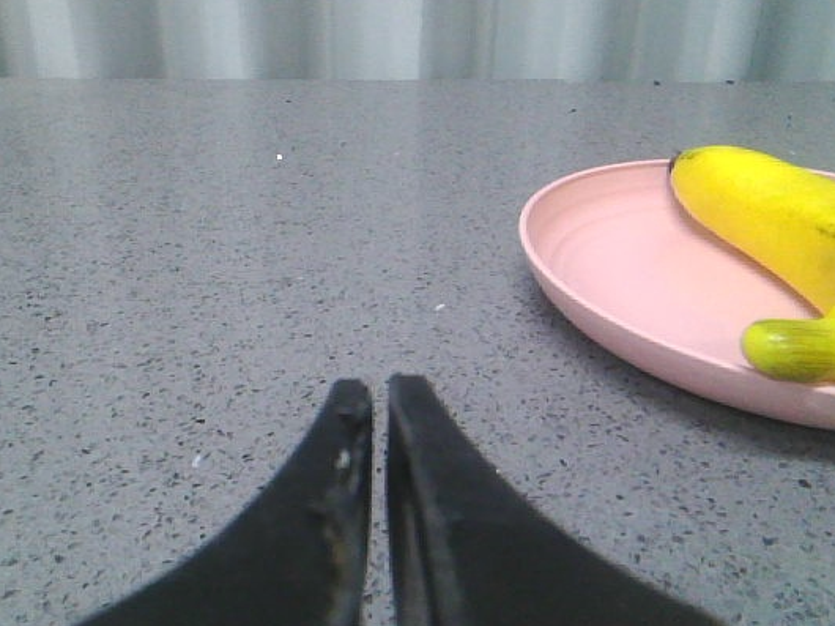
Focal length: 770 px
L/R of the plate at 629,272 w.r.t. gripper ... right
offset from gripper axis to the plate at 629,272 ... 11.5 cm right, then 5.8 cm down
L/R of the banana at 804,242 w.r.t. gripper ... right
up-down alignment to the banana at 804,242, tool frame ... 3.0 cm down
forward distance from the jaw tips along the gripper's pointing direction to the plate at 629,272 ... 22.0 cm
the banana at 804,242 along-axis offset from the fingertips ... 18.2 cm
